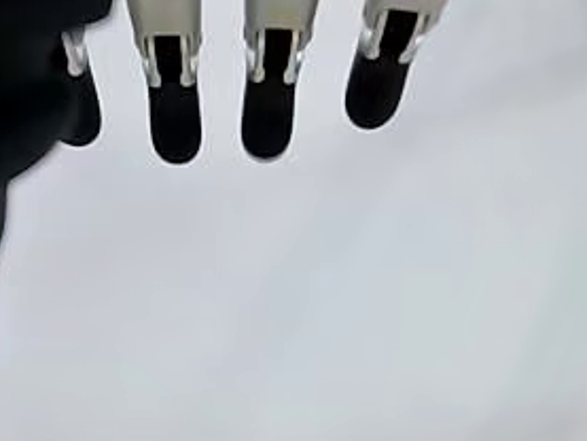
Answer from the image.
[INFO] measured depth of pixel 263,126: 0.196 meters
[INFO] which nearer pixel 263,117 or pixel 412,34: pixel 412,34
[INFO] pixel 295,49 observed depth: 0.175 meters
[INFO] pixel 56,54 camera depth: 0.060 meters
